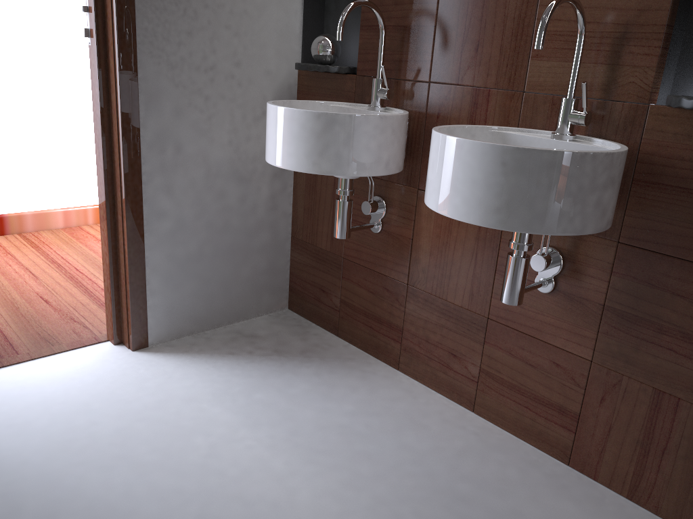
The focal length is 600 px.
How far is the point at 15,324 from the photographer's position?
2.18 meters

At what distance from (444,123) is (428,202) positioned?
0.49m

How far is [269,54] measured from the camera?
2091 mm

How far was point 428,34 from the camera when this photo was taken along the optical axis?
173 centimetres

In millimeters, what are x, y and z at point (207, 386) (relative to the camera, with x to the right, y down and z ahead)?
(-435, 399, 1877)

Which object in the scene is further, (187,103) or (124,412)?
(187,103)

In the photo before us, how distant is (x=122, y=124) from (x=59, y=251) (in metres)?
1.41

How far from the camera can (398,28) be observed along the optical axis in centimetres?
181

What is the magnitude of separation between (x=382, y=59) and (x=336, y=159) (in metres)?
0.42

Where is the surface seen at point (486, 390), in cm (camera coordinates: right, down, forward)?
(42, 39, 178)

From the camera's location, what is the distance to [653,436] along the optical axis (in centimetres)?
143

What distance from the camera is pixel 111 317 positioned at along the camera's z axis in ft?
6.78

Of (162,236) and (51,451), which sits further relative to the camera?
(162,236)

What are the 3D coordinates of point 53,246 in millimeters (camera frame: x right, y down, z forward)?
(-1470, -63, 3014)

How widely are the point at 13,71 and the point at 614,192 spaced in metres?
2.91

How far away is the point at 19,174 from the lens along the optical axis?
123 inches

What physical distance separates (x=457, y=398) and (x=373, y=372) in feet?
1.00

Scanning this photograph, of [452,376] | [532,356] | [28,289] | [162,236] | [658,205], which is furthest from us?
[28,289]

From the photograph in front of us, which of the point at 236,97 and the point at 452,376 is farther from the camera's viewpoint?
the point at 236,97

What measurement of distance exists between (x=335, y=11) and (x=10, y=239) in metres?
2.07

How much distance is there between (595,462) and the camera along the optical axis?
1558mm

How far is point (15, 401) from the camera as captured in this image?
5.68ft

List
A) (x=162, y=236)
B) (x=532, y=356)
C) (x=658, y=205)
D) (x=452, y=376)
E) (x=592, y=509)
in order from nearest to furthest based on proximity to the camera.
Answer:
(x=658, y=205) < (x=592, y=509) < (x=532, y=356) < (x=452, y=376) < (x=162, y=236)
